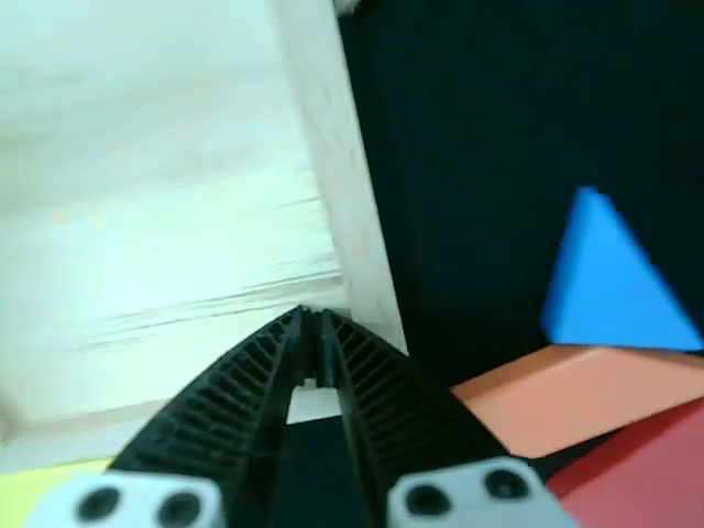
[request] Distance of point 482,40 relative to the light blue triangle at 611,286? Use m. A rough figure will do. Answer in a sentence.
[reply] distance from the light blue triangle at 611,286 to point 482,40 is roughly 0.06 metres
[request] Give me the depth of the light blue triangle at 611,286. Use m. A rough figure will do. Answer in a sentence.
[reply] From the lens, the light blue triangle at 611,286 is about 0.12 metres away.
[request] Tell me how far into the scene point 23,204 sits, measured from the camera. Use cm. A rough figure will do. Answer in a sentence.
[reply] The camera sees point 23,204 at a depth of 11 centimetres.
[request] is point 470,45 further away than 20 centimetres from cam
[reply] No
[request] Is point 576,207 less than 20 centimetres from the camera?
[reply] Yes
